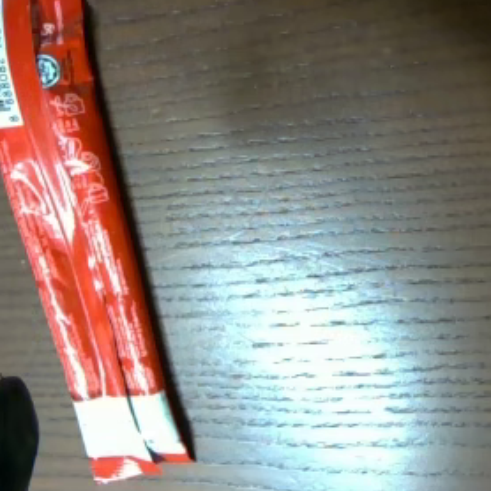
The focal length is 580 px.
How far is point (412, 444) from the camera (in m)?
0.173
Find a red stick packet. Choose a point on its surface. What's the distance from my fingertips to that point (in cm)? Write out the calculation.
Where the fingertips would meet: at (308, 418), depth ≈ 9.5 cm
Red stick packet: at (41, 119), depth ≈ 14.1 cm
Forward = object depth − fingertip depth = 14.1 − 9.5 = 4.6 cm
Right of the fingertips ≈ -6.6 cm
Down from the fingertips ≈ -5.7 cm
Total distance = √(forward² + right² + down²) = √(4.6² + (-6.6)² + (-5.7)²) = 9.9 cm
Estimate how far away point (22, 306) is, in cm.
17.4
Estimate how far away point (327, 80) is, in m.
0.142
